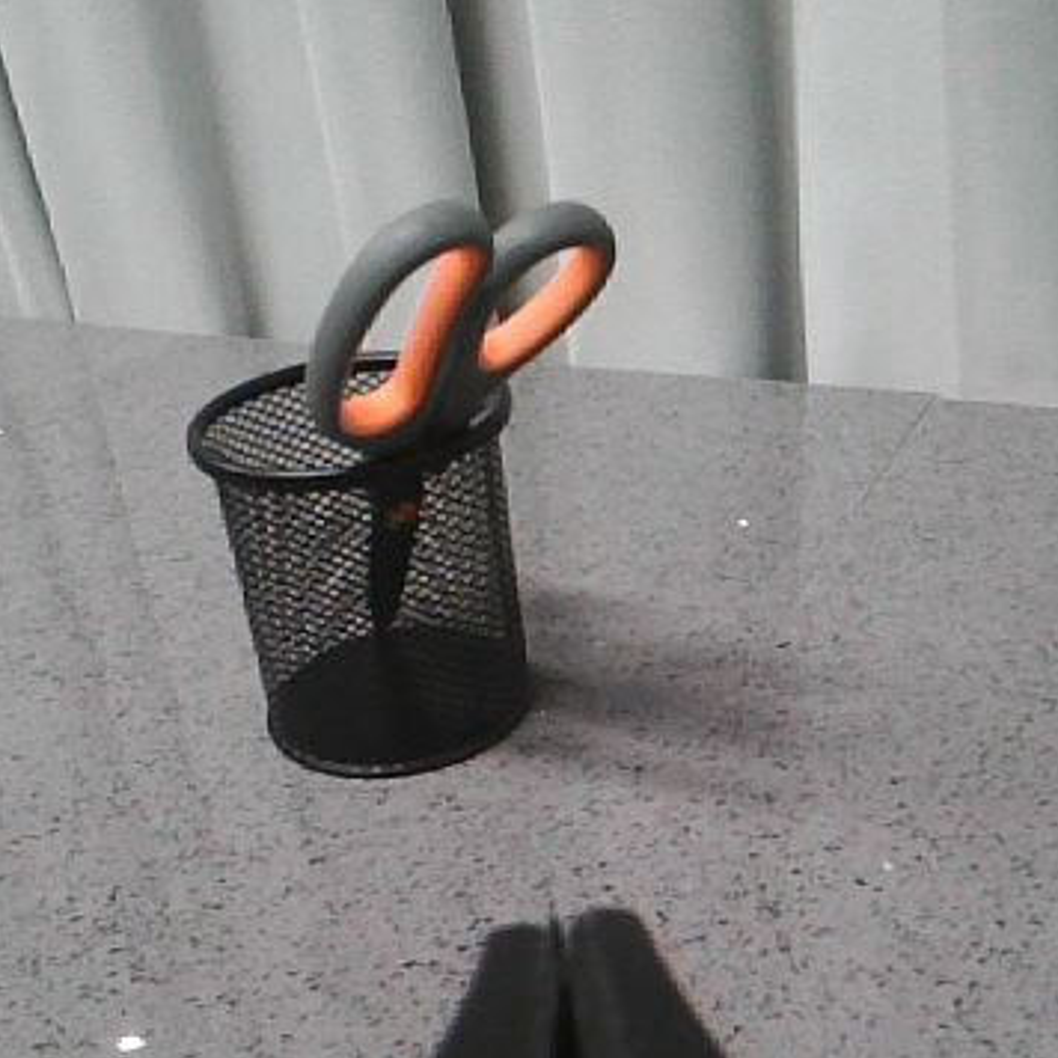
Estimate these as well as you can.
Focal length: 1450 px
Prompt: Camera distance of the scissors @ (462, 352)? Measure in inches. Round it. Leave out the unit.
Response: 14

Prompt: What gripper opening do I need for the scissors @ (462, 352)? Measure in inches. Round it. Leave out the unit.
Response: 3

